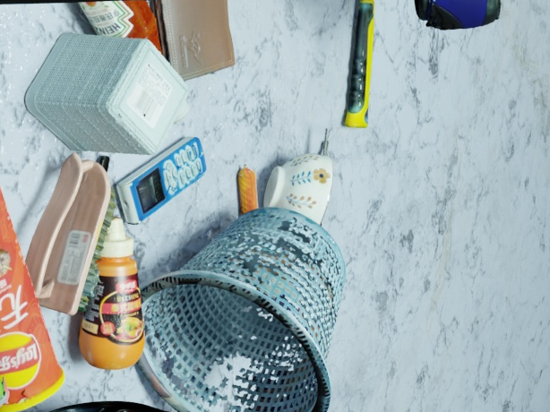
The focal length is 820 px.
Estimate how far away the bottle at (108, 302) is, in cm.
82.0
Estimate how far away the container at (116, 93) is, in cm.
75.7
